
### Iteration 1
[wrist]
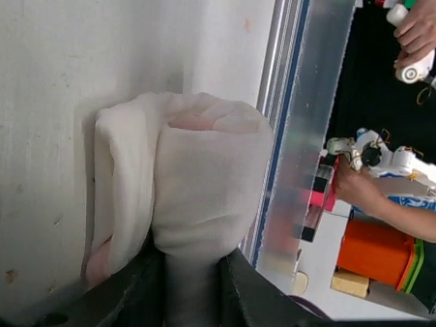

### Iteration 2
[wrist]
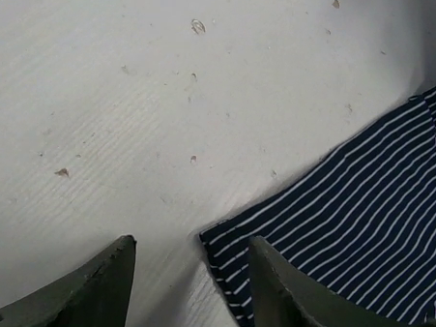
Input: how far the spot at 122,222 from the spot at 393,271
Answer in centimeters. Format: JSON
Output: {"answer_cm": 15.9}
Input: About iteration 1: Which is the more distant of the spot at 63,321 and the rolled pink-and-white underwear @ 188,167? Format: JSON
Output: {"answer": "rolled pink-and-white underwear @ 188,167"}
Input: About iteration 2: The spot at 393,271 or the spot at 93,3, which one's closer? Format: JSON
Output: {"answer": "spot at 93,3"}
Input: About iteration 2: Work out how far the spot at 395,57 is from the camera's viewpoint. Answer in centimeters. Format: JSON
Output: {"answer_cm": 26.4}
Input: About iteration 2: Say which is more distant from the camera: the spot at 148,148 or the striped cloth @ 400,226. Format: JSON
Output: {"answer": "striped cloth @ 400,226"}
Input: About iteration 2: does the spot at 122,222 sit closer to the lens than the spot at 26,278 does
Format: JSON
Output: {"answer": false}
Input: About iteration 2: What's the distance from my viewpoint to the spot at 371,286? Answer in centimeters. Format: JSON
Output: {"answer_cm": 20.5}
